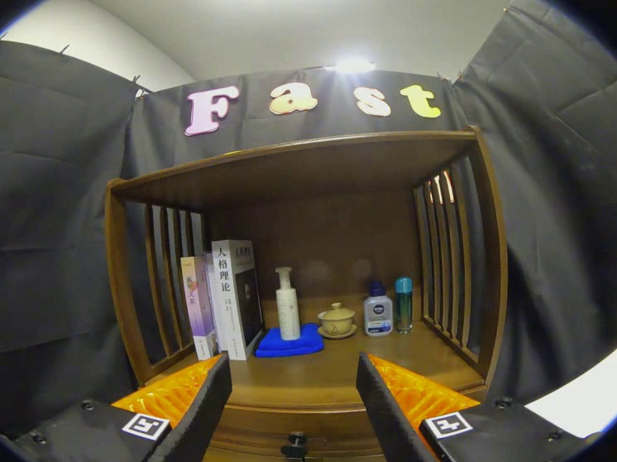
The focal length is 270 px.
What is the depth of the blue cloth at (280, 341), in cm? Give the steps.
Actual size: about 12.5 cm
Edges: (257, 345), (321, 336)
Size in pixels = sqrt((321 - 257)^2 + (345 - 336)^2) = 65 px
Depth = focal length * actual size / size in pixels = 270 * 12.5 / 65 = 51.9 cm
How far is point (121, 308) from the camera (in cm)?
33.5
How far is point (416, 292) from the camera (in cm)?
58.8
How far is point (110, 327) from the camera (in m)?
0.763
